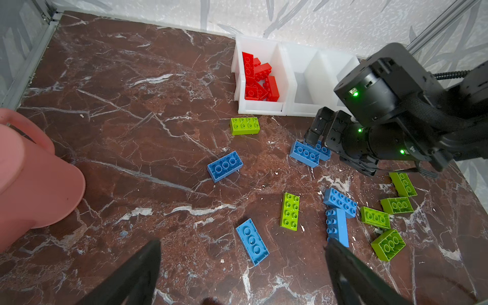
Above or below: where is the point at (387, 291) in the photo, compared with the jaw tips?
In the photo, the point at (387, 291) is below the jaw tips.
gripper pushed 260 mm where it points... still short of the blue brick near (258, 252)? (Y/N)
N
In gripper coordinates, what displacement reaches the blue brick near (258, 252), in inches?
The fingertips will meet the blue brick near (258, 252) after a gripper-frame move of 1.1 in right, 7.5 in down and 5.2 in forward.
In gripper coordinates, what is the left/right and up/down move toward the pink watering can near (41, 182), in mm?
In the gripper frame, pointing the fingers straight at the pink watering can near (41, 182) calls for a shift of 242 mm left and 36 mm down.
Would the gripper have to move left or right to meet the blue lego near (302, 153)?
Relative to the end effector, the blue lego near (302, 153) falls on the right.
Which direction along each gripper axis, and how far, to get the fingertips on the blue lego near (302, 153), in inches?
The hand-frame displacement from the fingertips to the blue lego near (302, 153) is 5.5 in right, 3.6 in down and 11.3 in forward.
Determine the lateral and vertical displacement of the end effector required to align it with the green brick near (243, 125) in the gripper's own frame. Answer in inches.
To center the green brick near (243, 125) on the tool axis, the gripper moves 0.2 in right and 1.4 in down.
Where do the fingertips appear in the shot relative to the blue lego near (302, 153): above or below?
In the shot, the fingertips are below the blue lego near (302, 153).
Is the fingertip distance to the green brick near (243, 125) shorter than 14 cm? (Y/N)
N
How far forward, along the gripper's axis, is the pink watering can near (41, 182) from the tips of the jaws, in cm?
Along the tool axis, the pink watering can near (41, 182) sits beyond the tool tip by 11.1 cm.
